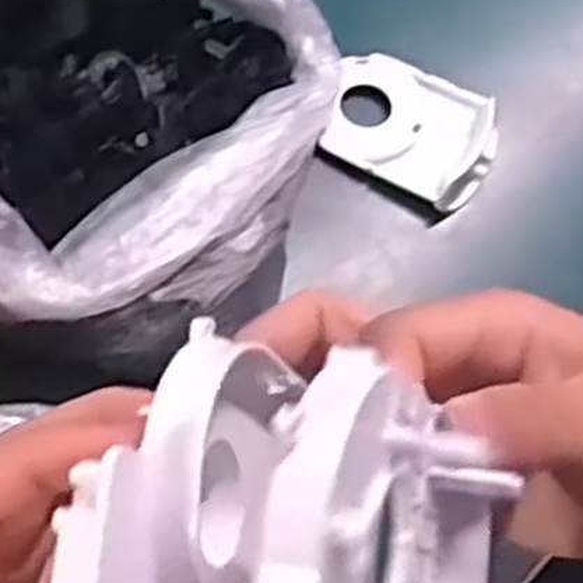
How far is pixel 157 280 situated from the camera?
1.188 feet

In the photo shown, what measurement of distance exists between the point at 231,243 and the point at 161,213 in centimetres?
3.1

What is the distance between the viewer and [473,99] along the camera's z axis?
1.464 feet

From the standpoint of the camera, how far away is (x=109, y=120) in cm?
41.8

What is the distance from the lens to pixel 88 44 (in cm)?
43.0

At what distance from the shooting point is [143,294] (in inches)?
14.20

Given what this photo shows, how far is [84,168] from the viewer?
401mm

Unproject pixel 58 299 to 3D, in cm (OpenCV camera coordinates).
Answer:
(-8.0, 0.3, 34.7)

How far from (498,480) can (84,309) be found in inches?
7.16

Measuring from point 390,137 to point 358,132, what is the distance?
14 millimetres

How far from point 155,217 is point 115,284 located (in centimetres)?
3.0

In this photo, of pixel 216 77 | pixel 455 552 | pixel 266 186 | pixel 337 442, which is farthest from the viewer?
pixel 216 77

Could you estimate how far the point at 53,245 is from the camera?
363 millimetres

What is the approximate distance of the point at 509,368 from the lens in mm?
248

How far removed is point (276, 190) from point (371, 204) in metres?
0.061

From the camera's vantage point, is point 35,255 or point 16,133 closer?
point 35,255

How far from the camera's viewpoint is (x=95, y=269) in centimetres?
35.3

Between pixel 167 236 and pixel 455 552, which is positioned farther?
pixel 167 236

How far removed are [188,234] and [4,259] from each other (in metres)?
0.066

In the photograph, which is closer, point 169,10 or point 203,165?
point 203,165

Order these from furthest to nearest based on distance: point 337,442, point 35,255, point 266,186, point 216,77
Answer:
point 216,77, point 266,186, point 35,255, point 337,442

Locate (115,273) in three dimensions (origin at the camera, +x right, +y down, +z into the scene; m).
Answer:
(-0.062, -0.007, 0.353)

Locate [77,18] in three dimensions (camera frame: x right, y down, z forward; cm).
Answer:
(-9.4, -11.9, 42.9)
